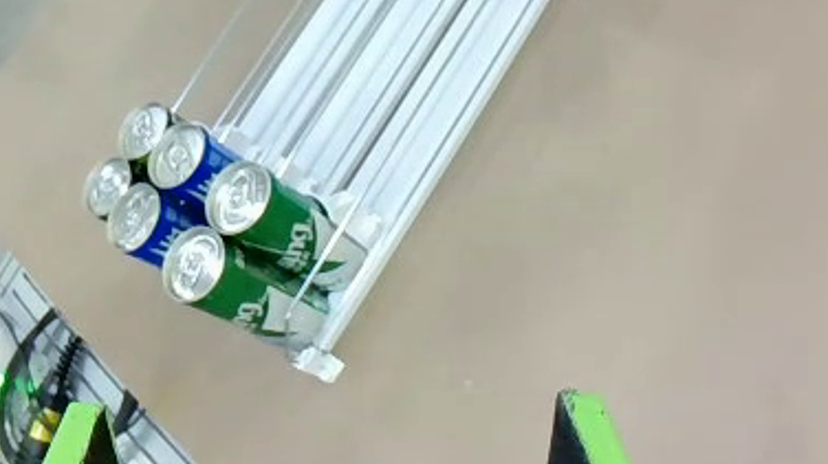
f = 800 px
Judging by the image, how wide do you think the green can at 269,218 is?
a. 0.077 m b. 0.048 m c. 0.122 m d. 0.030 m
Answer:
b.
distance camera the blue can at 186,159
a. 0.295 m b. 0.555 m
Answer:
b.
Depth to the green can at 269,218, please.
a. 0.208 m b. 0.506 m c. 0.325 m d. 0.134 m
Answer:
b.
